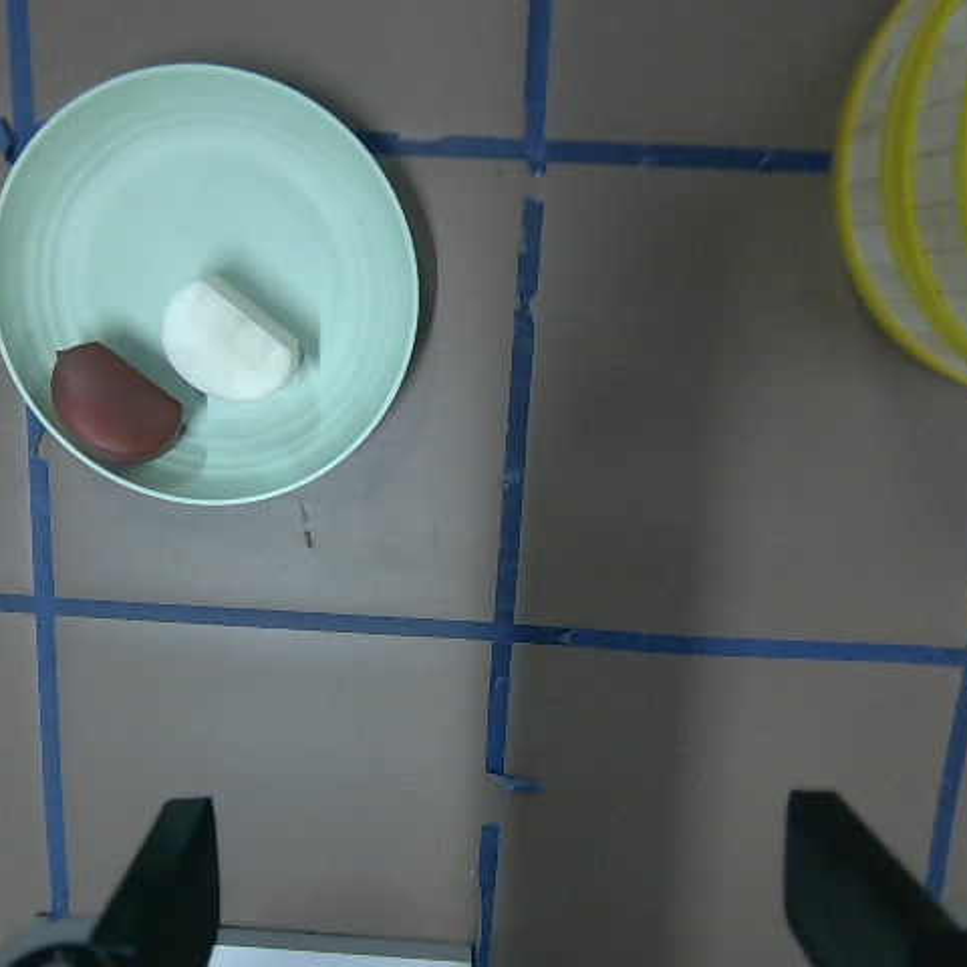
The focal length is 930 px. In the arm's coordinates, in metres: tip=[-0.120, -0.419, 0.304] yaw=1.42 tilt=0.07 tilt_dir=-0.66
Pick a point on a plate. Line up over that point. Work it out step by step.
Plate: at (182, 172)
Where the gripper would land: (471, 495)
Error right in the picture ≈ -0.133 m
Error up in the picture ≈ 0.158 m
Picture right, in the arm's axes = (cos(yaw), sin(yaw)) = (cos(1.42), sin(1.42)) = (0.150, 0.989)
Picture up, in the arm's axes = (-sin(yaw), cos(yaw)) = (-0.989, 0.150)
Move = error right × picture right + error up × picture up = -0.133 × (0.150, 0.989) + 0.158 × (-0.989, 0.150) = (-0.176, -0.108) m
Target = tip + move = (-0.120, -0.419) + (-0.176, -0.108) = (-0.296, -0.527) m
Length of the move = √((-0.176)² + (-0.108)²) = 0.206 m
Already lined up (within 0.02 m)? 0.206 ≥ 0.02, so no
